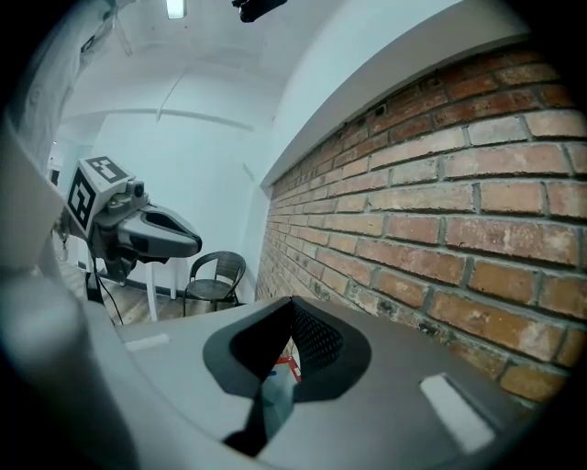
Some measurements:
The depth of point (285, 218) is 89.6 cm.
Comparing point (224, 303) and point (310, 289), the smaller distance from the camera belongs to point (310, 289).
Point (198, 206) lies at roughly 127.2 cm from the camera.
In this image, the depth of point (171, 180) is roughly 114.6 cm.
The distance of point (224, 303) from point (310, 289) is about 147.3 cm.
Point (303, 289) sits 54.6 cm from the camera.
Point (260, 204) has a depth from the camera of 142.9 cm.
Point (198, 206) and point (303, 289) are 136.1 cm apart.
